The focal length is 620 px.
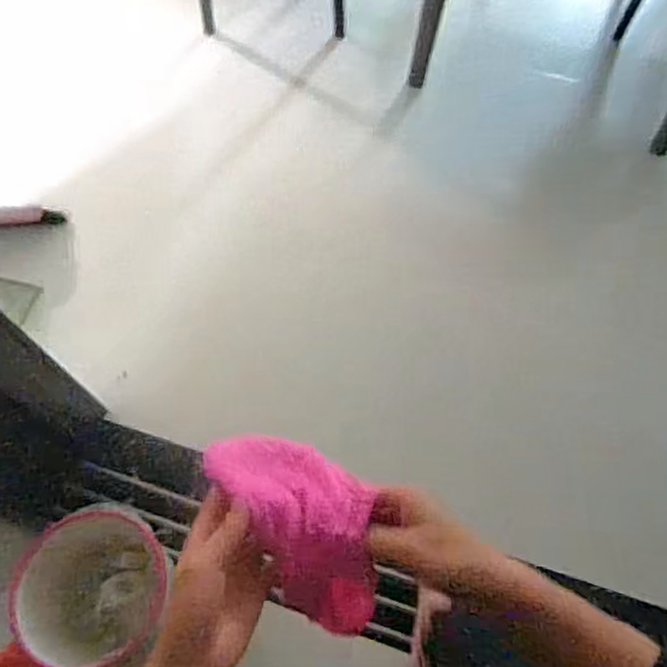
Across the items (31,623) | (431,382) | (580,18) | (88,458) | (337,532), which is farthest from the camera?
(580,18)

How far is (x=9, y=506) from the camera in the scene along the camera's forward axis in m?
1.10

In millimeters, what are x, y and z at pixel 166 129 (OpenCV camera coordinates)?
(-537, -656, 2001)

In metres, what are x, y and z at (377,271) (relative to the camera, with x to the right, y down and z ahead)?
(0.136, -0.191, 1.930)

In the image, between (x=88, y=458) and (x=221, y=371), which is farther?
(x=221, y=371)

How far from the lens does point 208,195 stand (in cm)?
198.3

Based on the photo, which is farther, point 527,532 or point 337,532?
point 527,532

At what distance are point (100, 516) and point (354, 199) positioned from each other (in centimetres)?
122.3

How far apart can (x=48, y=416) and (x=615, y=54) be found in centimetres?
193.0

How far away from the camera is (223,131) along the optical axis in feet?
6.46

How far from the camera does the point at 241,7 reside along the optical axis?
1.94 meters

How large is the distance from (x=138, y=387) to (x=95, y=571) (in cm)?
93.6

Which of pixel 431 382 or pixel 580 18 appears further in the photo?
pixel 580 18

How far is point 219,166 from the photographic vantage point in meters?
1.97

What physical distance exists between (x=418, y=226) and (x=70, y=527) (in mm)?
1253

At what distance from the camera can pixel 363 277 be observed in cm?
195.3

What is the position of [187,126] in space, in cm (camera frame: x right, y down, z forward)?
(-46.7, -65.9, 198.8)

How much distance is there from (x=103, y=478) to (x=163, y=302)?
30.79 inches

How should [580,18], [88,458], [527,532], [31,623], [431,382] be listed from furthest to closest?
1. [580,18]
2. [431,382]
3. [527,532]
4. [88,458]
5. [31,623]

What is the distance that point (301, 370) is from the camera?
2013mm

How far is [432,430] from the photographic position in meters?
1.85

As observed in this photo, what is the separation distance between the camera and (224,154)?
1971mm

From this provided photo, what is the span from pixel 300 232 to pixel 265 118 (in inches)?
14.54
